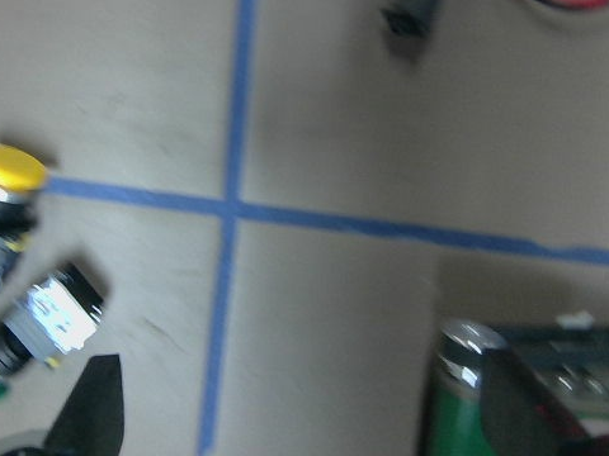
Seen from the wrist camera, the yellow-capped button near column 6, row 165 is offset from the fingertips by 14 cm to the left.
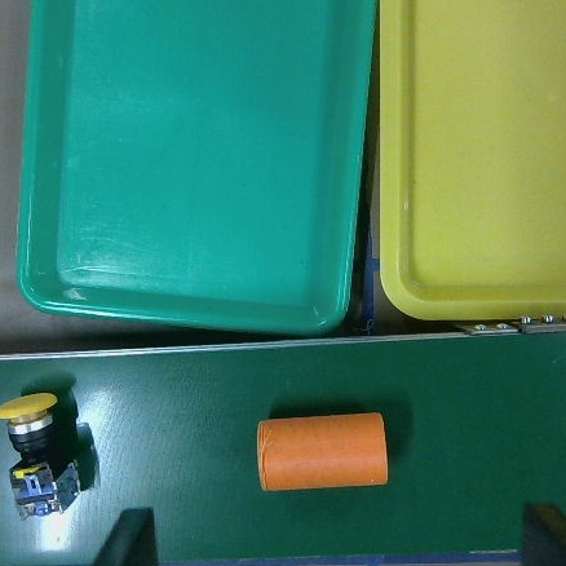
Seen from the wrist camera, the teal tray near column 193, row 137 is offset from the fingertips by 9 cm to the left.
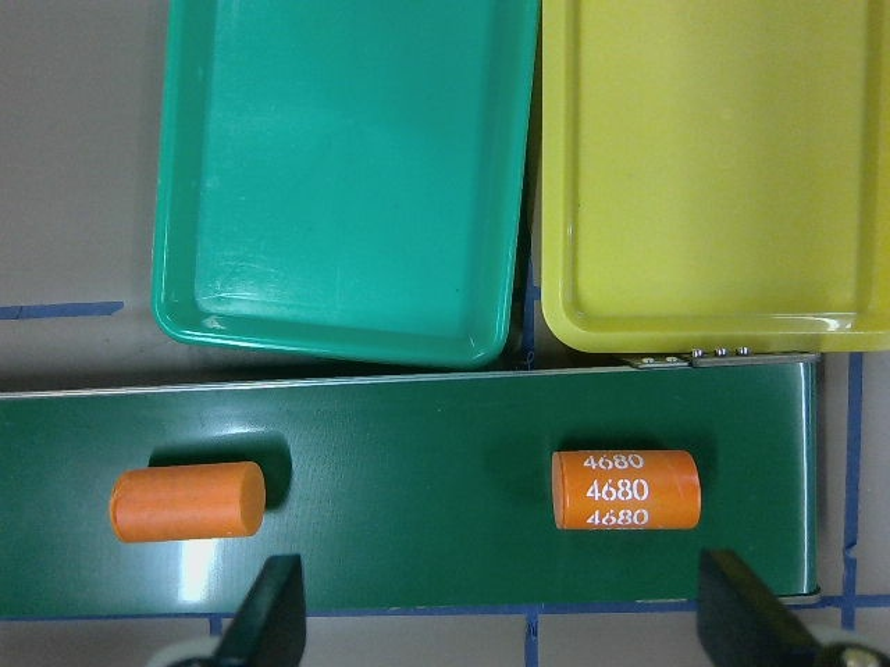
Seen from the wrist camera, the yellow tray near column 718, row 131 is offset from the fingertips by 18 cm to the right.
